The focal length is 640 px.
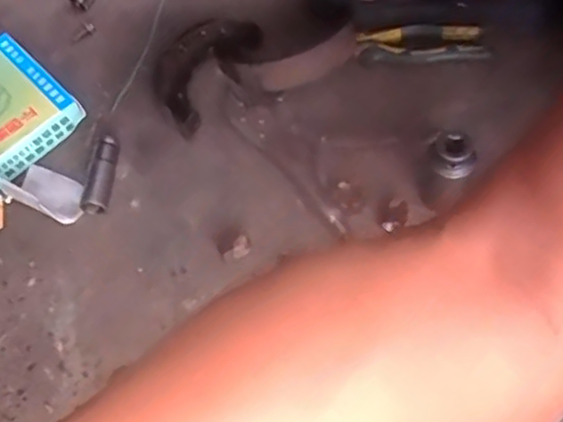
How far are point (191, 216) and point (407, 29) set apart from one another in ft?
0.950

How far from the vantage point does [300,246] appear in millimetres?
562

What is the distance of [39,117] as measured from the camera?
24.88 inches

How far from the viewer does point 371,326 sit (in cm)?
16.8

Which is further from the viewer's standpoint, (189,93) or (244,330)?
(189,93)

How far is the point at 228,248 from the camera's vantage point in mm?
565

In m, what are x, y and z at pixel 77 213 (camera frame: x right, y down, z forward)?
(-0.196, 0.002, 0.612)

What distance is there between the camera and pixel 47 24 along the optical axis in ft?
2.428

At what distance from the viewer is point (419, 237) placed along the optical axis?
203 millimetres

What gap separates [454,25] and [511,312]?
0.519 m

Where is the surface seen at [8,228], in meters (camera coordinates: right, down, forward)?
(-0.265, 0.017, 0.619)

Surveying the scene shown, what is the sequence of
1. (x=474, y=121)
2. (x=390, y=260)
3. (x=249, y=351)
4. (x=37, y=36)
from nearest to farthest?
(x=249, y=351) → (x=390, y=260) → (x=474, y=121) → (x=37, y=36)

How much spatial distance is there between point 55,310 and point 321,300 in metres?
0.455

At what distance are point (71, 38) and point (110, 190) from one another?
230mm

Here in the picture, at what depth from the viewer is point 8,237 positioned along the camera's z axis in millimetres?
615

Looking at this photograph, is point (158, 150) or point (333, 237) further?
point (158, 150)

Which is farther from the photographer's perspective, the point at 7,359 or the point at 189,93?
the point at 189,93

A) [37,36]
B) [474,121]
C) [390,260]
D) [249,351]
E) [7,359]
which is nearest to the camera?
[249,351]

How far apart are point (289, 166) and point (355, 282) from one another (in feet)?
1.355

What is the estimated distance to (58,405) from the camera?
0.525 meters

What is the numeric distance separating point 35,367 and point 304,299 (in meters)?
0.445

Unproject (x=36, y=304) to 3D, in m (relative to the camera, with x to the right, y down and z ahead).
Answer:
(-0.222, 0.084, 0.577)

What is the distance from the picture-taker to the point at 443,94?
630mm
